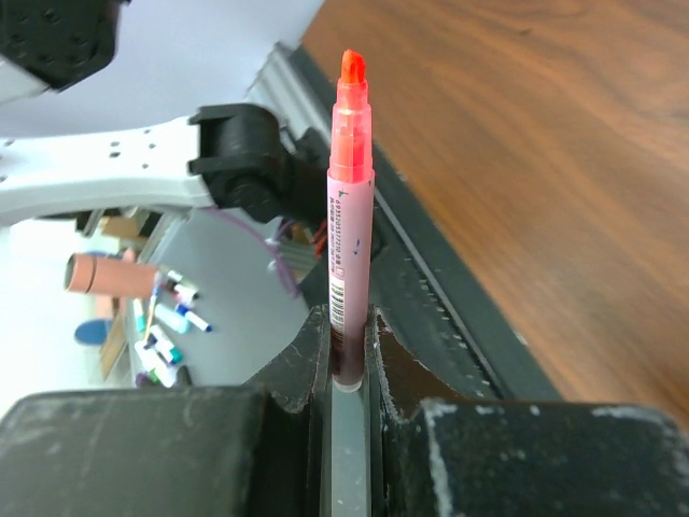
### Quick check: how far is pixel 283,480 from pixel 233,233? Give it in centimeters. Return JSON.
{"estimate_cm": 57.6}

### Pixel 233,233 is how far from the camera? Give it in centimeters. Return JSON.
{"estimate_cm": 59.7}

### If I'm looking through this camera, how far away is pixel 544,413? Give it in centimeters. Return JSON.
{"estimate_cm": 3.3}

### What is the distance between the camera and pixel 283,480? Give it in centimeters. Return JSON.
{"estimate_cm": 4.9}

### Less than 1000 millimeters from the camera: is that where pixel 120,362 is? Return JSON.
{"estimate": false}

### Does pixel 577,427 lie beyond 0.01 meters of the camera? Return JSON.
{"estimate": true}

